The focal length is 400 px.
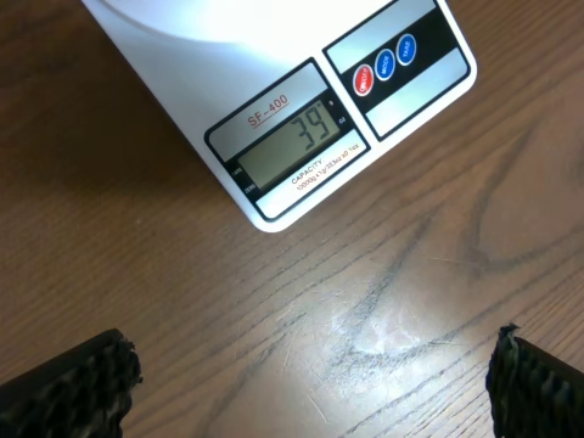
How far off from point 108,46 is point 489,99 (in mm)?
215

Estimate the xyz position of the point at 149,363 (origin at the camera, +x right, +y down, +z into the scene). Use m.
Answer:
(-0.076, 0.078, 0.216)

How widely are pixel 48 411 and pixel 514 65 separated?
272mm

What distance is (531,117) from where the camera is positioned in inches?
9.23

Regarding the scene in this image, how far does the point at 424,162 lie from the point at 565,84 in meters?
0.107

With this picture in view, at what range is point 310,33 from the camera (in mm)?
194

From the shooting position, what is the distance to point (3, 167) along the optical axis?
8.04 inches

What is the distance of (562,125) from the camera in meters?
0.237

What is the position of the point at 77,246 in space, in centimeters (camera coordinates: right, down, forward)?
(-11.0, 1.4, 21.0)

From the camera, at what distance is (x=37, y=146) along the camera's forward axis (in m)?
0.205

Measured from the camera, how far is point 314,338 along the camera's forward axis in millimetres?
226

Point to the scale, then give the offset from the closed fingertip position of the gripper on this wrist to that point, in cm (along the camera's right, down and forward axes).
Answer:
(287, 134), offset (-0.7, -7.6, 10.4)

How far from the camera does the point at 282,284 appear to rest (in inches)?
8.75

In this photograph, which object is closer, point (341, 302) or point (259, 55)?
point (259, 55)

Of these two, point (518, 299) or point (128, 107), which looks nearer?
point (128, 107)

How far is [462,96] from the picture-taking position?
22.9cm

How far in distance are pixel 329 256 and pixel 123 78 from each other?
0.144 meters

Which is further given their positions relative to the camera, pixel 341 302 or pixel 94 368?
pixel 341 302
